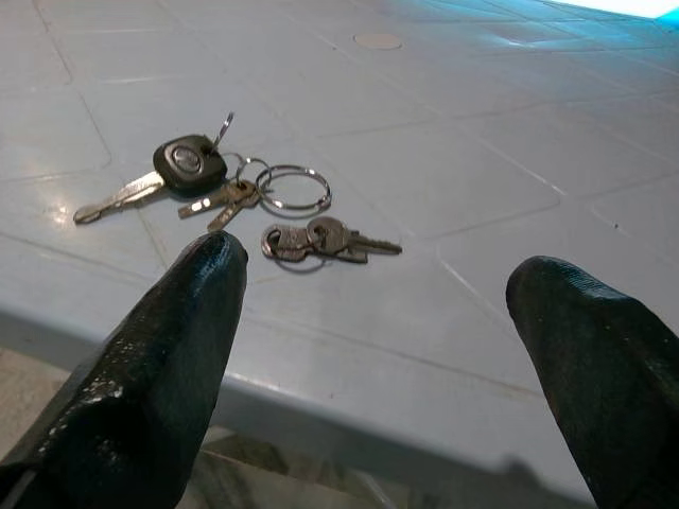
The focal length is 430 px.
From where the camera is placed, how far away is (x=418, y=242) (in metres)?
0.21

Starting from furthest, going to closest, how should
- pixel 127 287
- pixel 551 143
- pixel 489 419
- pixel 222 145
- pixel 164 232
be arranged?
pixel 551 143
pixel 222 145
pixel 164 232
pixel 127 287
pixel 489 419

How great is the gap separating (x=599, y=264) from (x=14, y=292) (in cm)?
26.1

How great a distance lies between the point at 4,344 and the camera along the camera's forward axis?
16.8 centimetres

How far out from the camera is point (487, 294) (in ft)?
0.62

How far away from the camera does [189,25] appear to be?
381 millimetres

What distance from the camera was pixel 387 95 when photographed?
1.069 ft

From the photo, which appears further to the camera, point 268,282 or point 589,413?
point 268,282

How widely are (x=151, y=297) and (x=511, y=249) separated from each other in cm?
18.3

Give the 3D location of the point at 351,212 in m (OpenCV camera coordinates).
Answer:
(0.006, -0.021, 0.220)

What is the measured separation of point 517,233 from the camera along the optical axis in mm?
223

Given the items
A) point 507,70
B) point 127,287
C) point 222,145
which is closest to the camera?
point 127,287

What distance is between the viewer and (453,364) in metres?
0.16

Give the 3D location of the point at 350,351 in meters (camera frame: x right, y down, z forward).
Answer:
(0.004, 0.037, 0.162)

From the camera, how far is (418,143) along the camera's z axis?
279 millimetres

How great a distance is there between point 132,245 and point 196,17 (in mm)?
306

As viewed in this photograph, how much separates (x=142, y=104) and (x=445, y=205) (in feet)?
0.66

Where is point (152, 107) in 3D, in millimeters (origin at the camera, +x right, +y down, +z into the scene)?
(-120, -93, 271)

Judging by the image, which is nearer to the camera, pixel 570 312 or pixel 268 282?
pixel 570 312

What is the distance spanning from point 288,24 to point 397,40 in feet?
0.35

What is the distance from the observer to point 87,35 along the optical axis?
33.9cm

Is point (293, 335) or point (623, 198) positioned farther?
point (623, 198)

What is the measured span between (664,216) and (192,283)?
28.0 cm
